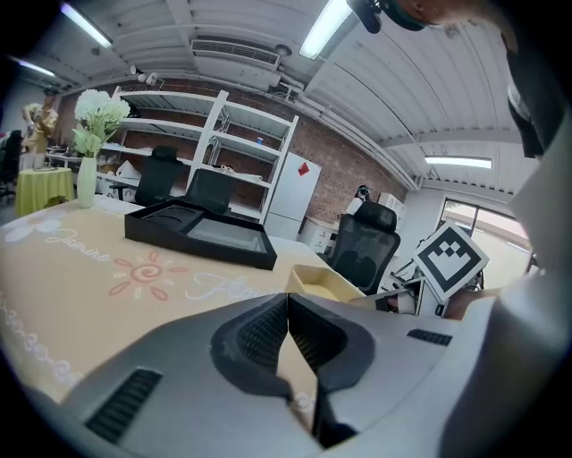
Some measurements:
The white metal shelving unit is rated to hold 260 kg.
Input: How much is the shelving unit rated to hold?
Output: The shelving unit is rated to hold 260 kg.
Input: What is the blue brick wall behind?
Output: The wall is reddish-brown, behind the shelves
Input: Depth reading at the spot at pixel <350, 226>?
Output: 0.996 m.
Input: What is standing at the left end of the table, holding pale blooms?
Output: A vase
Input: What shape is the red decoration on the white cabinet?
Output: A diamond
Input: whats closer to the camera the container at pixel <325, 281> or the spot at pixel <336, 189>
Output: The closer one is the container at pixel <325, 281>.
